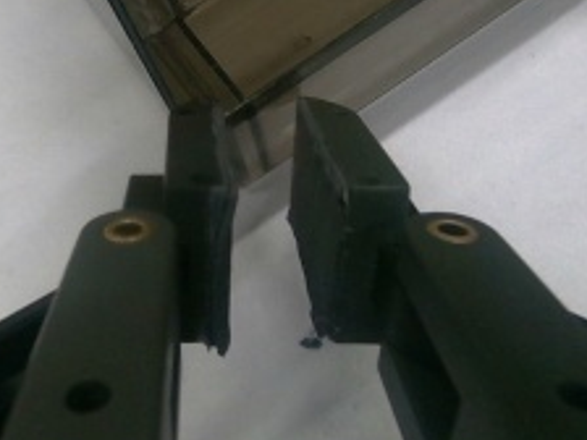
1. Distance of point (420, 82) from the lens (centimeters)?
It's roughly 13 cm from the lens.
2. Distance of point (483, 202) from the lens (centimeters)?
It's roughly 12 cm from the lens.
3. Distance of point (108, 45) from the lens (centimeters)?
It's roughly 14 cm from the lens.
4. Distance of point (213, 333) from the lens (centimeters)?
It's roughly 9 cm from the lens.
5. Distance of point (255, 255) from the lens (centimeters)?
It's roughly 12 cm from the lens.
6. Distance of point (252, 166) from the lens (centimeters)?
It's roughly 11 cm from the lens.
